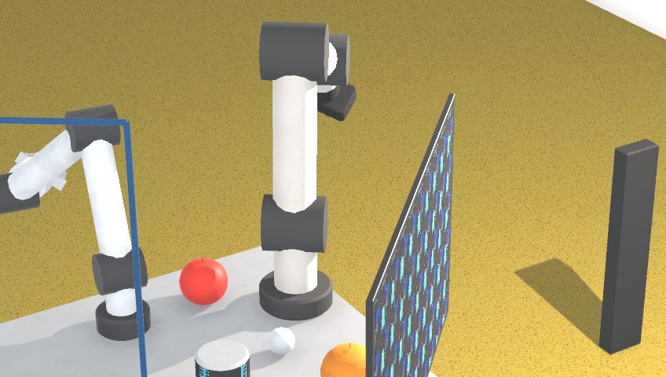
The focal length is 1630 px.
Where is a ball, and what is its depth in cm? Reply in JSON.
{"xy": [281, 341], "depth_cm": 238.8}
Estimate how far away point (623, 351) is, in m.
4.131
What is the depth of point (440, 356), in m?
4.113
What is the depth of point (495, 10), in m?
6.272
